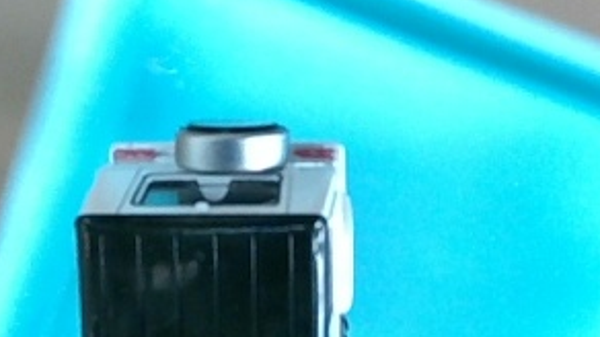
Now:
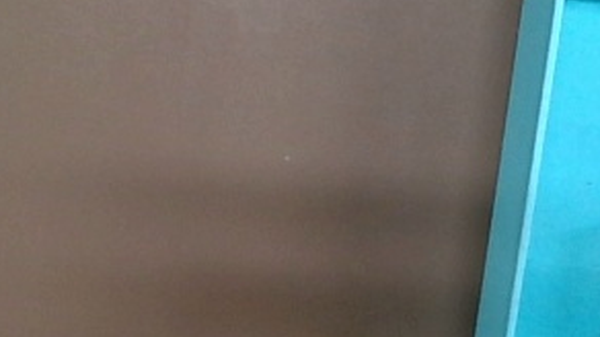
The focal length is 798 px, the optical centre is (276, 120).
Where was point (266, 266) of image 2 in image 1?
out of view
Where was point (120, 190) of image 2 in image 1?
out of view
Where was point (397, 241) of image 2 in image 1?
out of view
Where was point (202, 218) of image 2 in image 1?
out of view
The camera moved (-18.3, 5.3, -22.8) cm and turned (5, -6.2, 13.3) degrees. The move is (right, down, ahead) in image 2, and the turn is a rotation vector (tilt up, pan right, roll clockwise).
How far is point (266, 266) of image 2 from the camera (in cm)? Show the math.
Same point in image 1: out of view, so can't triangulate
Estimated depth ≈ 55.7 cm
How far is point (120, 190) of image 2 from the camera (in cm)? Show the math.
Same point in image 1: out of view, so can't triangulate
Estimated depth ≈ 55.5 cm
